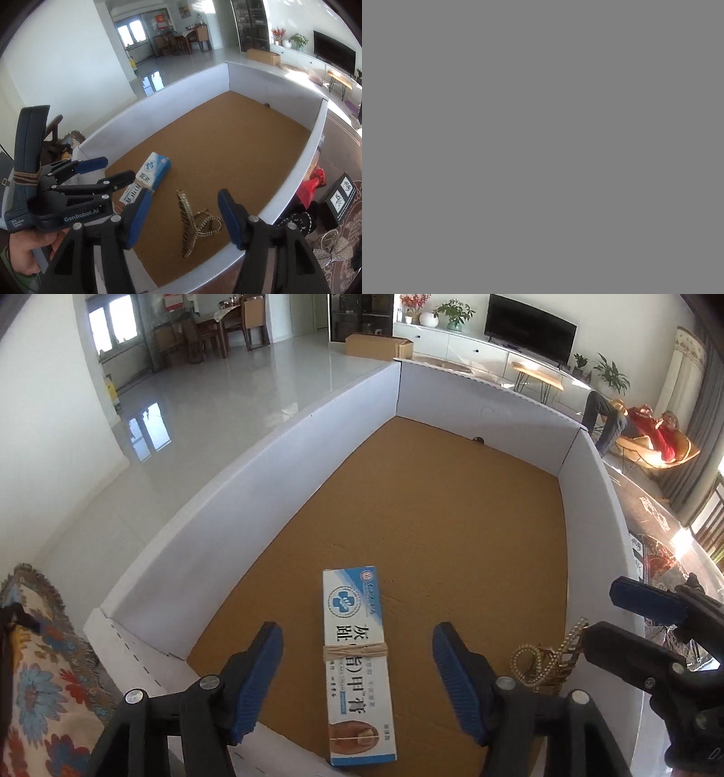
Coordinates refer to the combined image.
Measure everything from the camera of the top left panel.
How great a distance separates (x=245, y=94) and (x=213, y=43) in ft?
13.420

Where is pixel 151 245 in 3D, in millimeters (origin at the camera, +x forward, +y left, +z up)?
(179, 49, -139)

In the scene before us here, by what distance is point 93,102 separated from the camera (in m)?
1.550

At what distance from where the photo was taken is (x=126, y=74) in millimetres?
2584

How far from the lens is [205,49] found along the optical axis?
314.6 cm

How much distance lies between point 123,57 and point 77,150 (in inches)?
123.28

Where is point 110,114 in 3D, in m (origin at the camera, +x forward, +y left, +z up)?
(1.802, 1.084, 0.610)

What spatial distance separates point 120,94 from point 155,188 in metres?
1.957

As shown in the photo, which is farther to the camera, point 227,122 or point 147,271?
point 227,122

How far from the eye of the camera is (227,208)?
0.088 metres

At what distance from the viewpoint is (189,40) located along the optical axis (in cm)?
293.0

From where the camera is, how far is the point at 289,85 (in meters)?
0.210

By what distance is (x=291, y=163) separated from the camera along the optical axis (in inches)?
7.69

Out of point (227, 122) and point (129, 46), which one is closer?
point (227, 122)

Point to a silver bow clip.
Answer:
(335,251)

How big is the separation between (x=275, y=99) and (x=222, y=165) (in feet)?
0.735

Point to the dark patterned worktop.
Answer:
(348, 217)

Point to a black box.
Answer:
(341, 199)

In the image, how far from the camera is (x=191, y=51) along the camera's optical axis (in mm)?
3287

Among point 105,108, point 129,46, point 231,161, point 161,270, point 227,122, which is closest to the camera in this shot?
point 161,270
